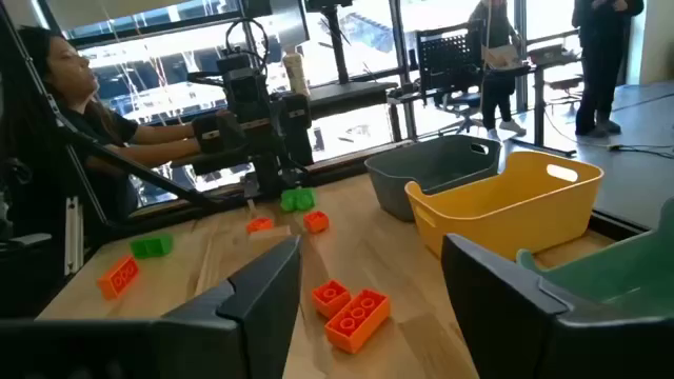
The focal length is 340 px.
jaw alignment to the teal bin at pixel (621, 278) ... 24 centimetres to the right / 13 centimetres down
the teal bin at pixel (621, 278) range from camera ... 31 centimetres
